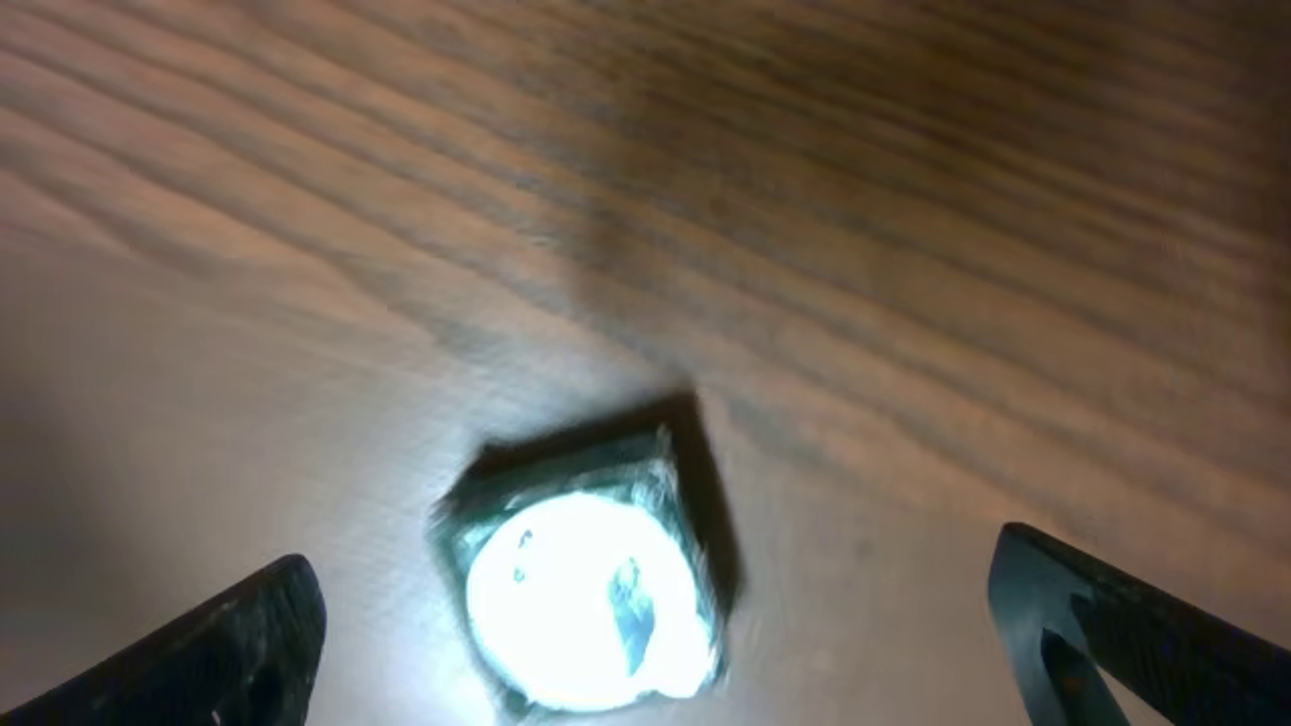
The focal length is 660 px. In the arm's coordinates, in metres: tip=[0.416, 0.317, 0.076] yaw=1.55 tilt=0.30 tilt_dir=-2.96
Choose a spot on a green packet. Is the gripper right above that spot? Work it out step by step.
Green packet: pixel (561, 533)
Spot straight below the gripper: (655, 474)
Error right in the image ≈ -0.022 m
Error up in the image ≈ -0.014 m
Image right, in the arm's axes = (cos(yaw), sin(yaw)) = (cos(1.55), sin(1.55)) = (0.021, 1.000)
Image up, in the arm's axes = (-sin(yaw), cos(yaw)) = (-1.000, 0.021)
Move = error right × image right + error up × image up = -0.022 × (0.021, 1.000) + (-0.014) × (-1.000, 0.021) = (0.014, -0.022) m
Goal = tip + move = (0.416, 0.317) + (0.014, -0.022) = (0.430, 0.295) m
Length of the move = √(0.014² + (-0.022)²) = 0.026 m
Lined up (within 0.02 m)? 0.026 ≥ 0.02, so no
